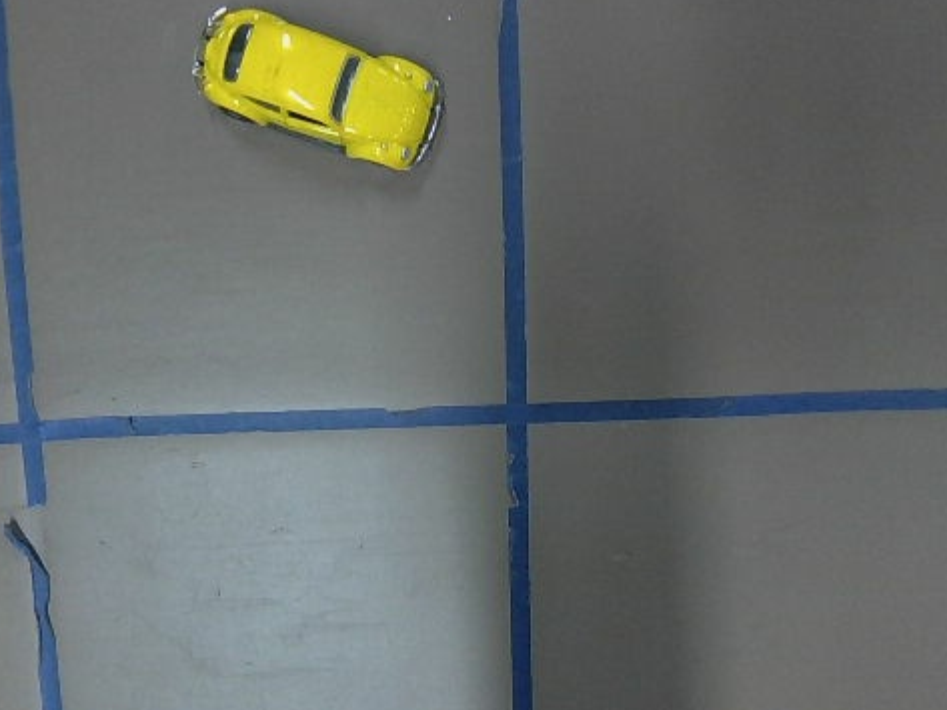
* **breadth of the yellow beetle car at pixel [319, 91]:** 4 cm
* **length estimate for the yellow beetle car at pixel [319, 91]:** 11 cm
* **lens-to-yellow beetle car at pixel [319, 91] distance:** 41 cm
